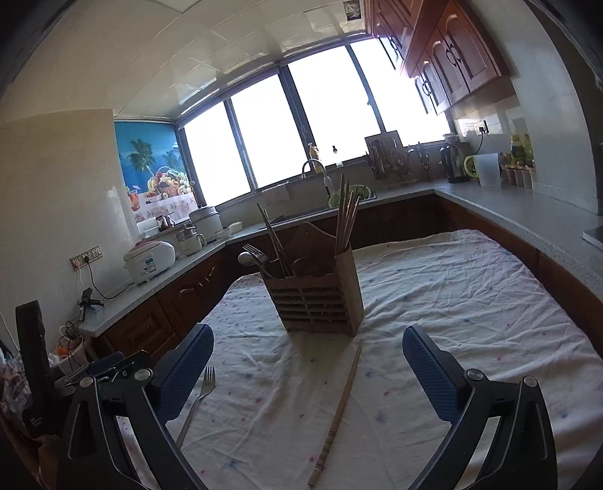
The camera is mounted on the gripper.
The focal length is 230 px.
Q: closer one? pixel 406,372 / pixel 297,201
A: pixel 406,372
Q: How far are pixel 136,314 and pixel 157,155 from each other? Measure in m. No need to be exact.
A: 1.7
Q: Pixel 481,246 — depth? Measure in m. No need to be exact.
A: 0.5
